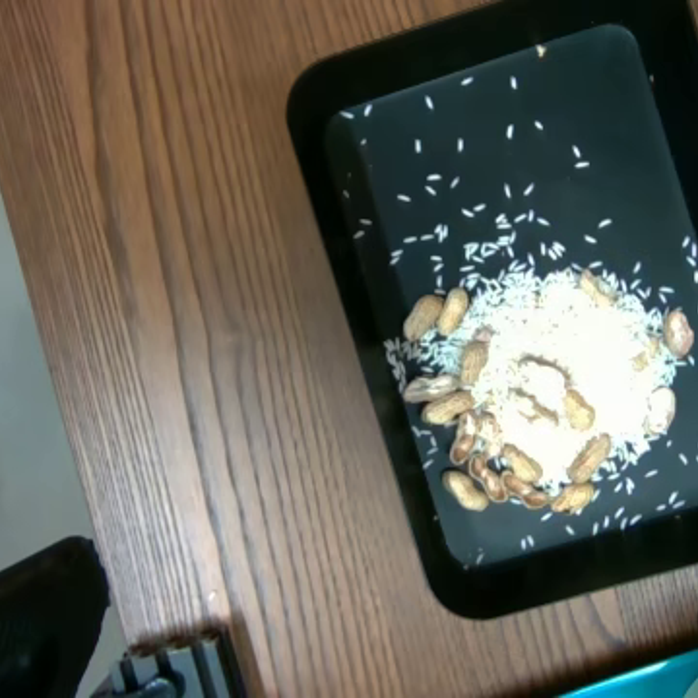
State whether the black tray at pixel (495,572) appears left or right of the gripper.
right
Checking: how far is the black tray at pixel (495,572) from my camera right now in cm?
32.7 cm
